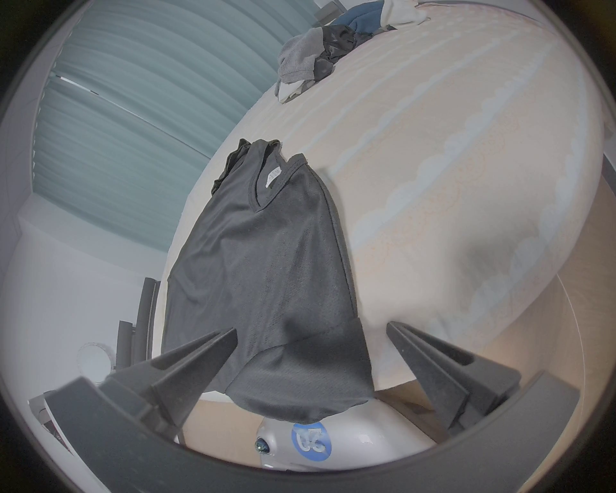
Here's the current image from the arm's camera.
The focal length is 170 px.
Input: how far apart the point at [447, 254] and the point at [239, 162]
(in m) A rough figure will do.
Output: 0.42
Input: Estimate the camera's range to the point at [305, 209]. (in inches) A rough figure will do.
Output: 6
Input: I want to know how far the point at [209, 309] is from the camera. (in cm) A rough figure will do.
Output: 21
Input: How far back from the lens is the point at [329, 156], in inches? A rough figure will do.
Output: 6
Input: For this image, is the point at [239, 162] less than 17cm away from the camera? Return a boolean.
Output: False
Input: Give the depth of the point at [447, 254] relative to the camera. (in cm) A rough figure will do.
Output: 7
